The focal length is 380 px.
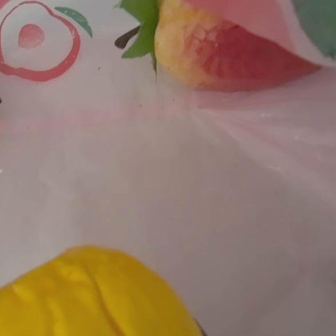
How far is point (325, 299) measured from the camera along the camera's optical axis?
6.14 inches

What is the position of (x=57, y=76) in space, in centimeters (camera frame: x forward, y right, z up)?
(19.5, -5.7, 4.5)

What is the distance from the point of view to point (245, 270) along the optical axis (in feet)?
0.52

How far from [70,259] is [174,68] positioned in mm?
119

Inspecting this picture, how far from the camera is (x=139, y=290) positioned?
7.9 cm

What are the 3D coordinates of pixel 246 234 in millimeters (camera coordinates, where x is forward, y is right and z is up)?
(163, 26, -22)

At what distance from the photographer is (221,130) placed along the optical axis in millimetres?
178

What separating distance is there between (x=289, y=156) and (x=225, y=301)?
0.189 ft

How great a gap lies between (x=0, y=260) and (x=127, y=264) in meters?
0.10

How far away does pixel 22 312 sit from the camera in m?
0.07

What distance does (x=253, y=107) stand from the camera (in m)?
0.18

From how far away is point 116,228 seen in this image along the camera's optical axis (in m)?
0.17

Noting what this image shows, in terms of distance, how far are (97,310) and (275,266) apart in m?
0.10

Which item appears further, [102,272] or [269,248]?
[269,248]

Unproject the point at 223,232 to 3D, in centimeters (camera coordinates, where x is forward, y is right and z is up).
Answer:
(16.3, 1.8, -2.2)

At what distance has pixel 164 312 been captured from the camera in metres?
0.08

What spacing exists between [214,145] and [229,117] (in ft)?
0.04

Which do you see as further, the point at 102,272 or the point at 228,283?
the point at 228,283

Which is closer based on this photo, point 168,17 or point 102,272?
point 102,272

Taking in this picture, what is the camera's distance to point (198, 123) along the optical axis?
18.0 centimetres
